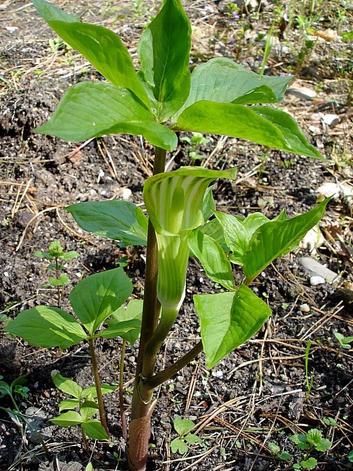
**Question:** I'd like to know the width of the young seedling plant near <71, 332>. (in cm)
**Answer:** 9.7 centimetres.

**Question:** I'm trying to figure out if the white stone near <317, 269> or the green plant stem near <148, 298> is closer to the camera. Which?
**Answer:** The green plant stem.

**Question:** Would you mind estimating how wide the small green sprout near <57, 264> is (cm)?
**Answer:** 4.4 centimetres.

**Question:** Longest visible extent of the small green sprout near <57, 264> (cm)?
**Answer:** 6.6 centimetres.

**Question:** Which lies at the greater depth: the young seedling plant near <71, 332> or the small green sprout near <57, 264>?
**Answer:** The small green sprout.

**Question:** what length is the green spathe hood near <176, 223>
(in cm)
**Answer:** 8.7 centimetres.

